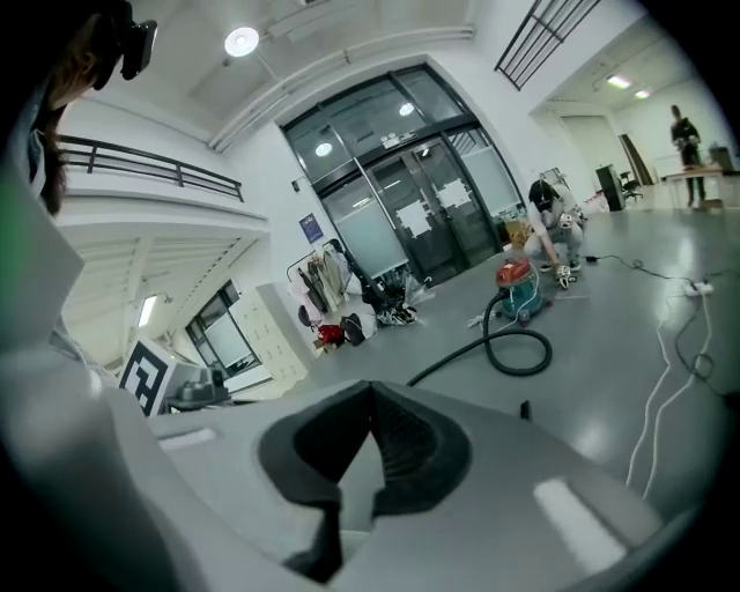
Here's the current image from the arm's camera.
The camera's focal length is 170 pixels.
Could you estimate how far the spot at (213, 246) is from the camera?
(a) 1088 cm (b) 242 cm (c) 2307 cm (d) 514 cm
b
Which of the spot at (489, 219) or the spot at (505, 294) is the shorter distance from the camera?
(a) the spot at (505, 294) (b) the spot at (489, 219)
a
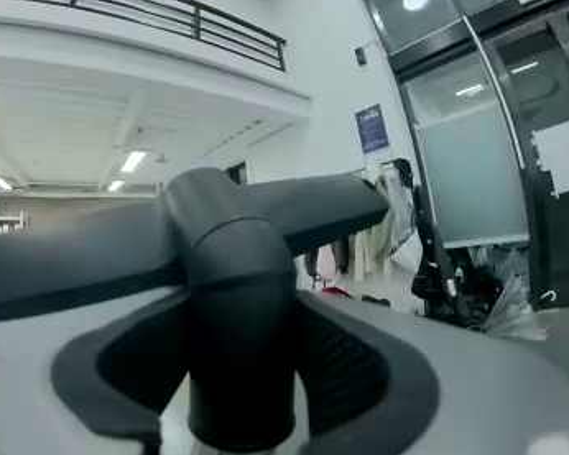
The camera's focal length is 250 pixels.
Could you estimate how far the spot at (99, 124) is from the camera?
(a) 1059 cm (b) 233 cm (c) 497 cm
b
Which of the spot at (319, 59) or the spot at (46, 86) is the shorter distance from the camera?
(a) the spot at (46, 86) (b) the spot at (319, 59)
a
